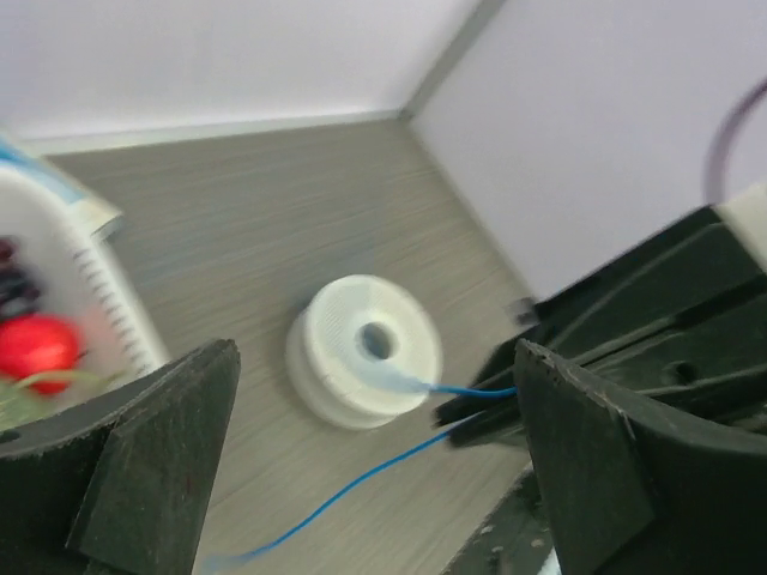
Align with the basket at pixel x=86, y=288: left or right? The side of the gripper that the basket at pixel x=86, y=288 is on is the left.
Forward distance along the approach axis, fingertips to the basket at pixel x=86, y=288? Ignoring sideways offset, the basket at pixel x=86, y=288 is ahead of the fingertips along the tool axis by 18.5 cm.
